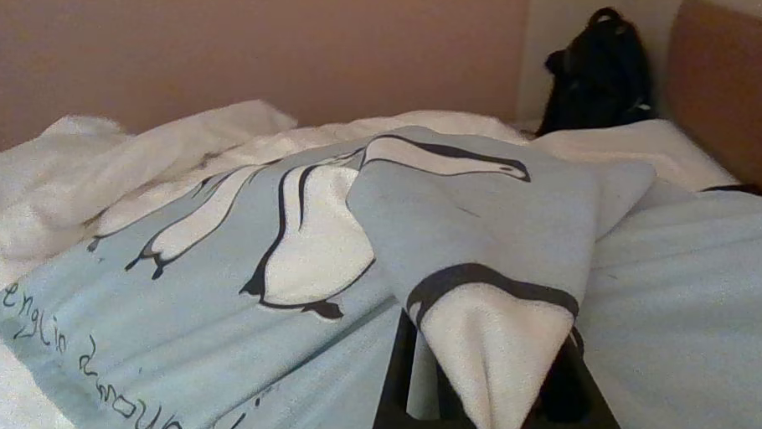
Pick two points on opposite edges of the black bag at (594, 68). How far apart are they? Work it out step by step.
Real span: about 30.0 cm
Edge pixels: (552, 73), (647, 62)
Span in the image = sqrt((647 - 552)^2 + (73 - 62)^2) = 96 px
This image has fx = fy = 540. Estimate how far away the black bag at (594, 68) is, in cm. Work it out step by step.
Depth = focal length * real span / span in the image = 540 * 30.0 / 96 = 168.8 cm
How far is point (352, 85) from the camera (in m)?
2.128
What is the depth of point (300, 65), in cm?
207.5
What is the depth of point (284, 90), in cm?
212.8
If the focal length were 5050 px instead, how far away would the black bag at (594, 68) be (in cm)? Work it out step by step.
Depth = focal length * real span / span in the image = 5050 * 30.0 / 96 = 1578.1 cm
